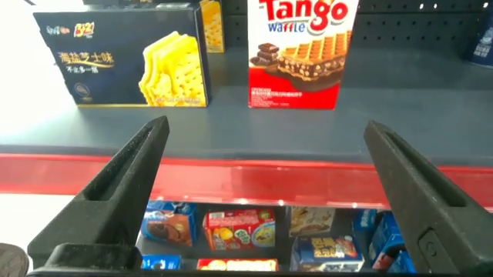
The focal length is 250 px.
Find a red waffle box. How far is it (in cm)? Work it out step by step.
Position in the image: (300, 29)
Edge pixels: (249, 54), (346, 54)
Span in the image = 346 − 249 = 97 px
Physical span ≈ 9.4 cm
Depth = focal length × physical span ÷ span in the image = 250 × 9.4 ÷ 97 = 24.2 cm
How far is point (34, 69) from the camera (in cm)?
40.1
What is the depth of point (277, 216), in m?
0.617
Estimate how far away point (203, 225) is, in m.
0.553
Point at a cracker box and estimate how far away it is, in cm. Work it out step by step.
Position in the image: (240, 229)
Edge pixels: (204, 232), (274, 226)
Span in the image = √((274 − 204)² + (232 − 226)²) = 70 px
Physical span ≈ 15.5 cm
Depth = focal length × physical span ÷ span in the image = 250 × 15.5 ÷ 70 = 55.4 cm
